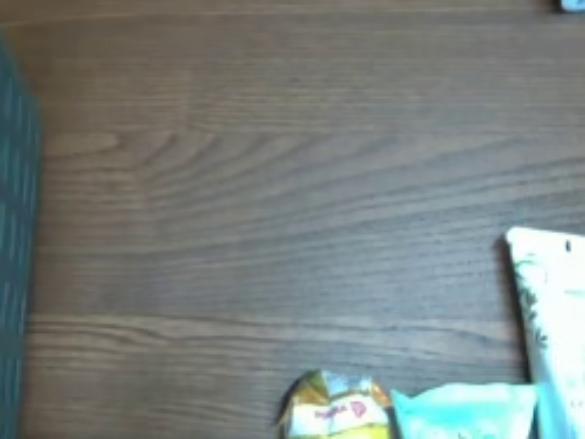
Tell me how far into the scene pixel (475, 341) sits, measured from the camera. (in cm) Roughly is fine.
Approx. 48 cm.

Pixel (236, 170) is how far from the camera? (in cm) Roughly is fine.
Approx. 51 cm.

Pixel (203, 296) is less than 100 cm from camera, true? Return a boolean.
True

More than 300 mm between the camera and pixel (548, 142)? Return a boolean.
True

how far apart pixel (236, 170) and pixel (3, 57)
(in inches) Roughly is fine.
Approx. 7 in.

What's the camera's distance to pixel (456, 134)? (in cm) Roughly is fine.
Approx. 51 cm.

